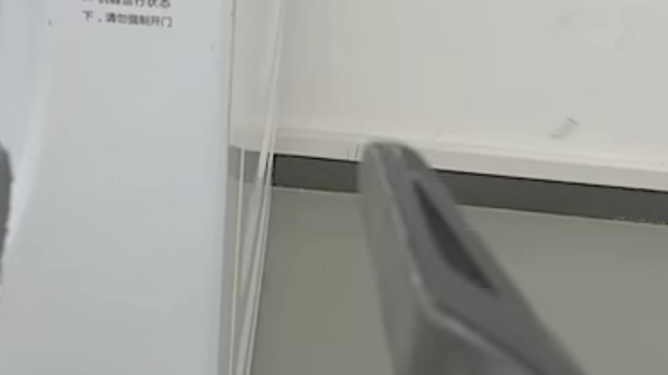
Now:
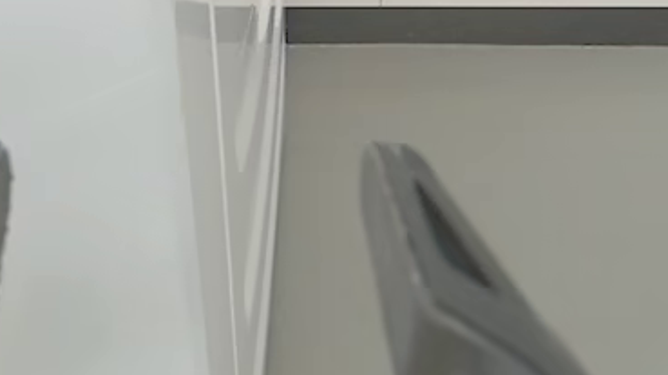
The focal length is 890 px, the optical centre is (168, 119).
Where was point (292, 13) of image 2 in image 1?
[280, 159]
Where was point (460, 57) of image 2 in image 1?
hidden
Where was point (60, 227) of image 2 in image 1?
[122, 318]
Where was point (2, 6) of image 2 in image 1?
[114, 161]
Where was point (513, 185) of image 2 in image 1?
hidden
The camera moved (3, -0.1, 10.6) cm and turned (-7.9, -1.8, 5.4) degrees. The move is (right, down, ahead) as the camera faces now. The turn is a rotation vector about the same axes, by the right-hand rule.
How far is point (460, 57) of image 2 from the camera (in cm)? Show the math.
In image 1: hidden, so can't triangulate
Estimated depth ≈ 87.1 cm
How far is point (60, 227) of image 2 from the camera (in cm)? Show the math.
In image 1: (122, 318)
Lens distortion: small
Corrected for the turn = (122, 318) rotated by (7.9, 1.8, -5.4) degrees = (163, 194)
Shift in x = 163 - 60 = 103 px
Pixels from centre = 163 - 168 = -5 px
Depth = (focal length · move right - pixels from centre · move ahead) / shift = (890 · 3 - (-5) · 10.6) / 103 = (2670 - (-53)) / 103 = 2723 / 103 = 26.4 cm
